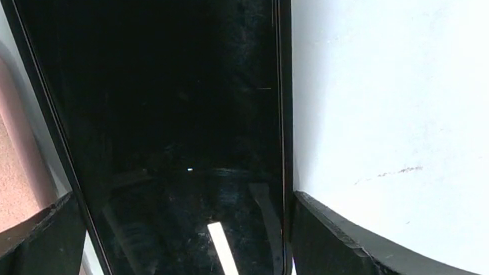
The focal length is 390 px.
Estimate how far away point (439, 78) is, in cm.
12.7
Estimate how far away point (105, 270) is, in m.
0.156
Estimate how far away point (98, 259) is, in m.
0.154
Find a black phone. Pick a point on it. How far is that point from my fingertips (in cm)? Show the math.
Where the fingertips would meet: pixel (188, 200), depth ≈ 14.9 cm
Black phone: pixel (148, 17), depth ≈ 10.8 cm
Ahead = object depth - fingertip depth = 10.8 - 14.9 = -4.1 cm
Right of the fingertips ≈ -1.1 cm
Down from the fingertips ≈ -5.5 cm
Total distance = √(ahead² + right² + down²) = √((-4.1)² + (-1.1)² + (-5.5)²) = 6.9 cm
